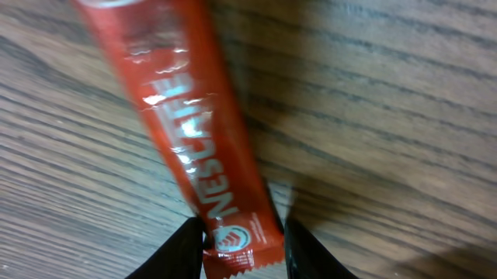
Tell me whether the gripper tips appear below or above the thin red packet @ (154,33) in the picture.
below
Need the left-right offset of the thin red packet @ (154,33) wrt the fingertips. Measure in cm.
left by 2.3
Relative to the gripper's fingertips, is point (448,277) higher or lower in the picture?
lower
